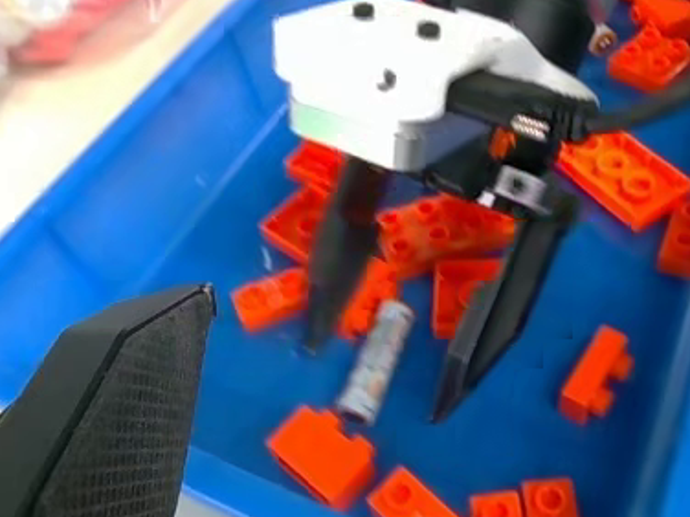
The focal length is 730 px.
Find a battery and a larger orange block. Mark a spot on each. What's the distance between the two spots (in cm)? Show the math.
Battery: at (362, 398), depth ≈ 23.6 cm
Larger orange block: at (333, 462), depth ≈ 22.0 cm
Difference across the image ≈ 1.8 cm
Depth difference = 23.6 - 22.0 = 1.6 cm
Distance = sqrt(difference across the image^2 + depth difference^2) = sqrt(1.8^2 + 1.6^2) = 2.4 cm
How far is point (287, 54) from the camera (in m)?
0.180
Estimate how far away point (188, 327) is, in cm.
9.3
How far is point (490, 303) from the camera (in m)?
0.224
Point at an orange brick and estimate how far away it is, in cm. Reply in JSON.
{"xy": [402, 503], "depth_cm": 21.0}
